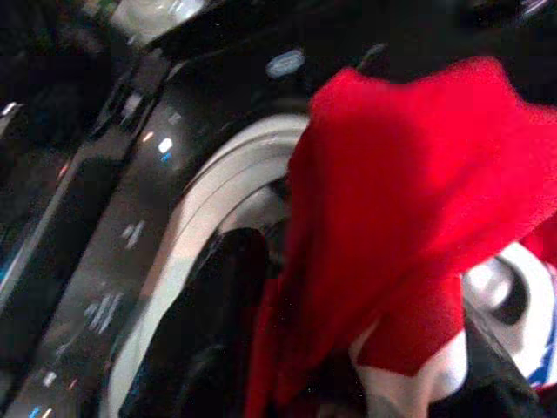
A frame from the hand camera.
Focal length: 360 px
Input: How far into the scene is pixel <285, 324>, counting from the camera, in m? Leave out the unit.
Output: 0.076
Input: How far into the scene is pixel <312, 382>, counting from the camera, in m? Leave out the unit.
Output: 0.067
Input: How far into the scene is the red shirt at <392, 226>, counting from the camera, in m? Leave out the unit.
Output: 0.060
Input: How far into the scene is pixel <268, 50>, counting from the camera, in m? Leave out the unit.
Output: 0.346
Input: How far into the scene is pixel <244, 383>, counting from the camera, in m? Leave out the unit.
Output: 0.062
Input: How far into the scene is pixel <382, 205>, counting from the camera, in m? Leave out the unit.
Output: 0.062
